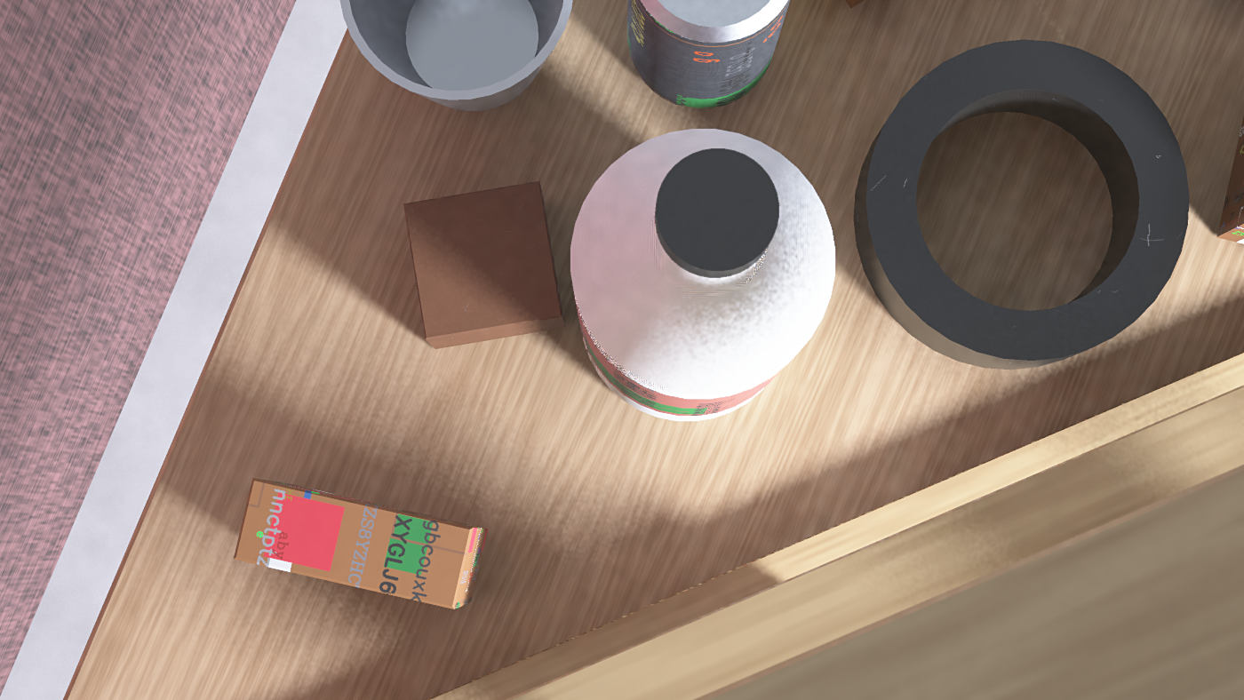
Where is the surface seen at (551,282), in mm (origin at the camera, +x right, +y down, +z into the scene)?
(-24, -23, 881)

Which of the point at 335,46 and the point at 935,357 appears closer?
the point at 935,357

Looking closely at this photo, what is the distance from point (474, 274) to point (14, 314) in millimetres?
648

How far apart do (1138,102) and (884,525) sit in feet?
0.559

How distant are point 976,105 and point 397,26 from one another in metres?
0.205

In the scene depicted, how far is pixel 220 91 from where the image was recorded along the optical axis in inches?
68.80

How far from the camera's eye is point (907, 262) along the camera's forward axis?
2.889ft

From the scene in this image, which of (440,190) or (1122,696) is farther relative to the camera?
(440,190)

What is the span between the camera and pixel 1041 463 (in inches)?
35.88

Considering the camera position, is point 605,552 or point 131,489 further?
point 131,489

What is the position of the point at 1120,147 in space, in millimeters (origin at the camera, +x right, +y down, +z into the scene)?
(171, -69, 891)

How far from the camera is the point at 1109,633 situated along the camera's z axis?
371mm

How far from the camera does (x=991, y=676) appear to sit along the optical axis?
14.60 inches

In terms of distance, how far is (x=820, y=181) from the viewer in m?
0.931

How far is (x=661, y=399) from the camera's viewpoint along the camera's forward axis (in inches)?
31.65

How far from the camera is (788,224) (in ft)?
2.324

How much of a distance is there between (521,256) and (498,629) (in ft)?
0.448
